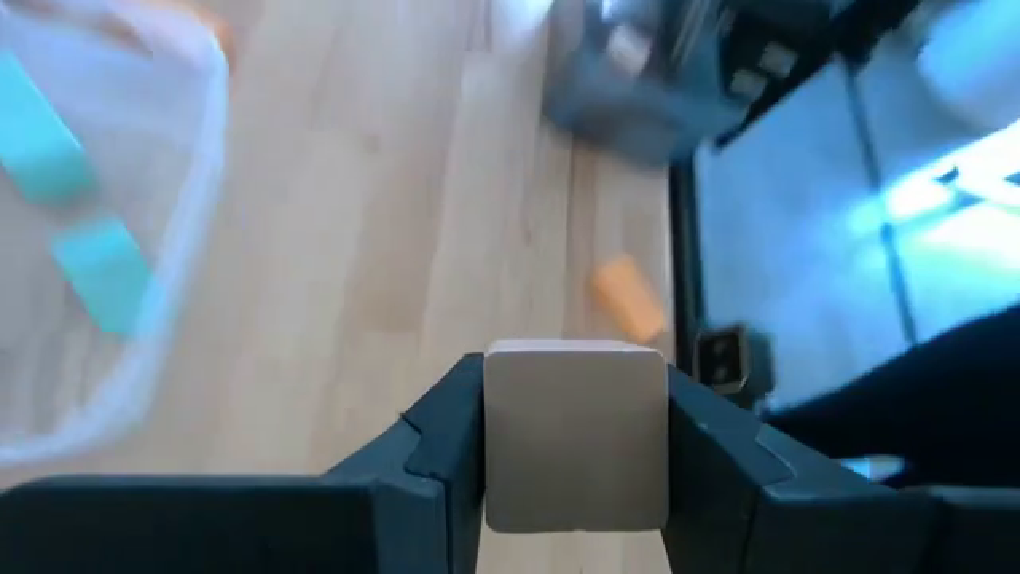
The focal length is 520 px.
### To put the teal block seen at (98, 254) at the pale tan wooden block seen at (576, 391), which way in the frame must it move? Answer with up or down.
Down.

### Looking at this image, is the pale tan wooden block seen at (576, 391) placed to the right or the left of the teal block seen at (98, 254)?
Right.

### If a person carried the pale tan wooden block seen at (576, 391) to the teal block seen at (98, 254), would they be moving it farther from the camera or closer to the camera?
Farther.

